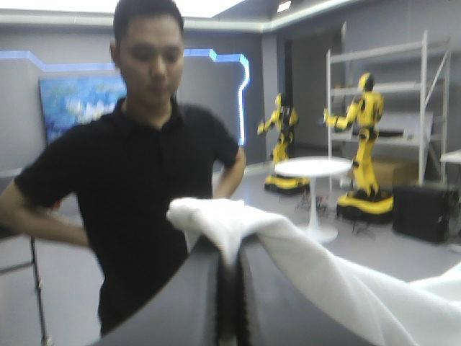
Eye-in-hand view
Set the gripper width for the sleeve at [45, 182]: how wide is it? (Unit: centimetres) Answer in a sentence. A grasp on the sleeve at [45, 182] requires a jaw opening of about 10.0 cm.
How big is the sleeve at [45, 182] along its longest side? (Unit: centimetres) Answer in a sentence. The longest side of the sleeve at [45, 182] is approximately 14.6 cm.
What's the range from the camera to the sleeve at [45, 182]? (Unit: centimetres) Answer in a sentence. The estimated depth of the sleeve at [45, 182] from the camera is 74.3 cm.
